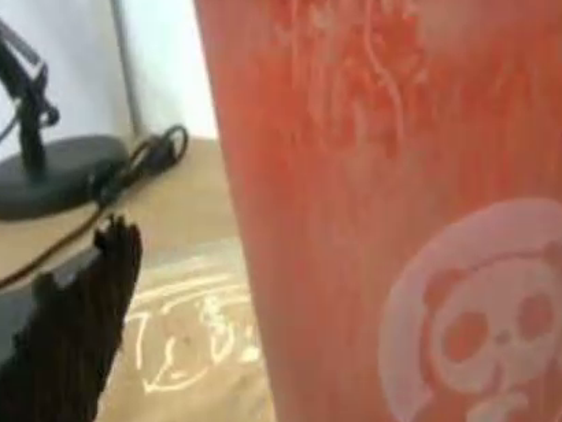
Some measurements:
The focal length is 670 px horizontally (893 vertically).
true distance the spot at pixel (x=195, y=303) to the cup @ (x=443, y=303) - 20.5 cm
